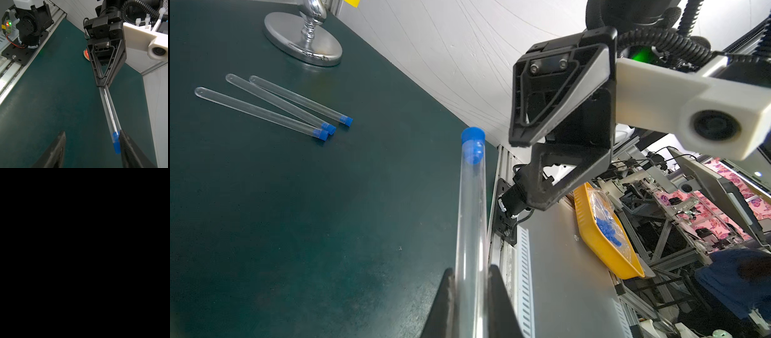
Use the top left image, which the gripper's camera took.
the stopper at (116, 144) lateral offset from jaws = 29 mm to the right
